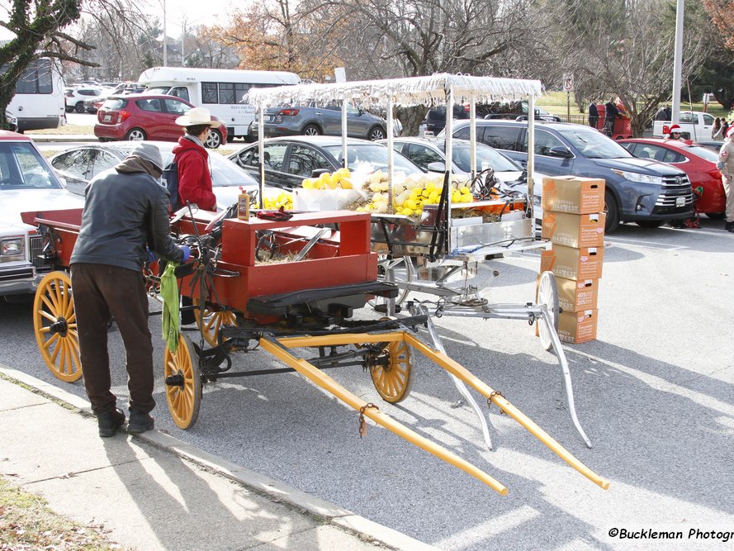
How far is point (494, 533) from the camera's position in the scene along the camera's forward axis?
436cm

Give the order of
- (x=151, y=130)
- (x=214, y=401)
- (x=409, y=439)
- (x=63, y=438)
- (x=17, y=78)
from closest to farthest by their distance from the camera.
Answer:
1. (x=409, y=439)
2. (x=63, y=438)
3. (x=214, y=401)
4. (x=17, y=78)
5. (x=151, y=130)

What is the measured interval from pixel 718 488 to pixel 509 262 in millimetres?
7670

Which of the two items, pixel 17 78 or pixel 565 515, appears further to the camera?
pixel 17 78

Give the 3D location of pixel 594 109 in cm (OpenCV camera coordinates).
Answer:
(774, -566, 2794)

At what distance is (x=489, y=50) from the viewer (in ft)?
70.8

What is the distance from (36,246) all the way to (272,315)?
3630mm

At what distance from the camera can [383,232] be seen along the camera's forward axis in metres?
7.77

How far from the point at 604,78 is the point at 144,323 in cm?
2911

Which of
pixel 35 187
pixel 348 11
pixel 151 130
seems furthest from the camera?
pixel 151 130

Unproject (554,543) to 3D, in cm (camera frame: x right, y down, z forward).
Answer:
(97, 139, 426)

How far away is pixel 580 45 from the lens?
31915 mm

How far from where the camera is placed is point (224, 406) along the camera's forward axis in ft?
20.8

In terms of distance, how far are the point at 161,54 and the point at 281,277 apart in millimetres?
64826

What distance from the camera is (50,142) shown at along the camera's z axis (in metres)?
27.6

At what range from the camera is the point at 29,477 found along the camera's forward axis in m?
4.78

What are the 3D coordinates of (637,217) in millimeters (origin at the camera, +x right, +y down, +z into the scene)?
(4891, -1044, 14806)

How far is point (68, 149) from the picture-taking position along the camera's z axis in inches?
500

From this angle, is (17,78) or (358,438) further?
(17,78)

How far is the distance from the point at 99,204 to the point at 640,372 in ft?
15.6

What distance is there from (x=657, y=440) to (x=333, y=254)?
2774mm

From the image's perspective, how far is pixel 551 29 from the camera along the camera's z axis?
897 inches

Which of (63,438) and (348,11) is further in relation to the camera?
(348,11)
